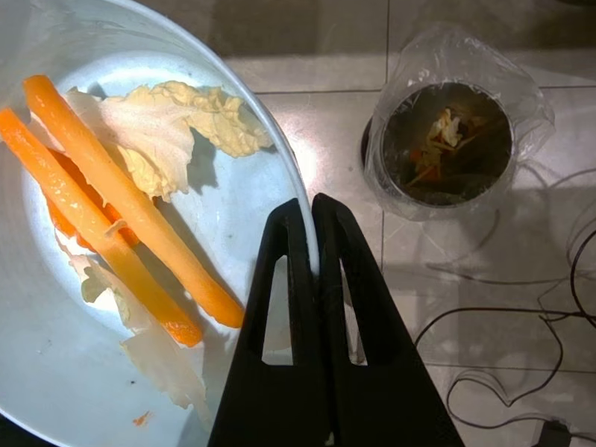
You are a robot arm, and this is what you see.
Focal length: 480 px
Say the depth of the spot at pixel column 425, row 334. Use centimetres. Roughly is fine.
110 cm.
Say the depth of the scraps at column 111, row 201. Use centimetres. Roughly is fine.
14 cm.
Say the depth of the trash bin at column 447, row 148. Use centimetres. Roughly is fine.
100 cm.
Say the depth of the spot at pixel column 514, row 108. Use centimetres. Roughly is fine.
75 cm.
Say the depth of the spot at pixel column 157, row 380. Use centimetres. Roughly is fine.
15 cm.
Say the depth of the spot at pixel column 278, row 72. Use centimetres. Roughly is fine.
107 cm.
